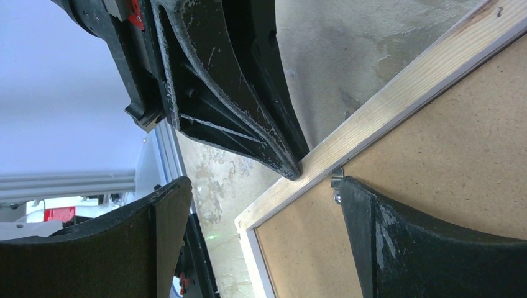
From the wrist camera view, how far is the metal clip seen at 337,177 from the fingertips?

4.2 centimeters

